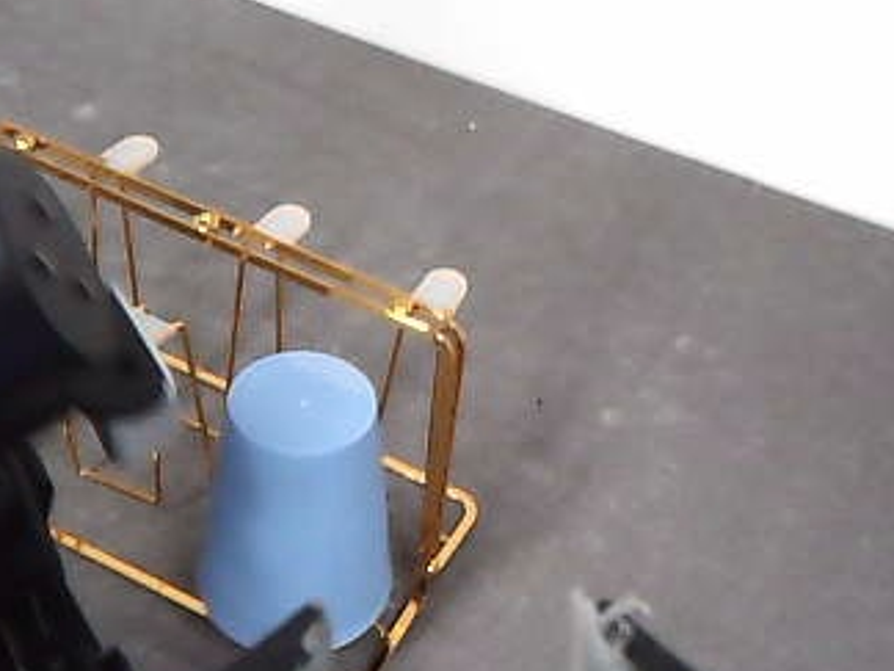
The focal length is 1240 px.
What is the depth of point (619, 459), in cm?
66.3
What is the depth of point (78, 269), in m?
0.33
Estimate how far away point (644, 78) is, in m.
0.86
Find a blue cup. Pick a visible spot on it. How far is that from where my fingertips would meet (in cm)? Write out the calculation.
Where the fingertips would meet: pixel (475, 634), depth ≈ 13.4 cm
Blue cup: pixel (299, 495), depth ≈ 45.1 cm
Forward = object depth - fingertip depth = 45.1 - 13.4 = 31.7 cm
Right of the fingertips ≈ -6.4 cm
Down from the fingertips ≈ 1.1 cm
Total distance = √(forward² + right² + down²) = √(31.7² + (-6.4)² + 1.1²) = 32.4 cm
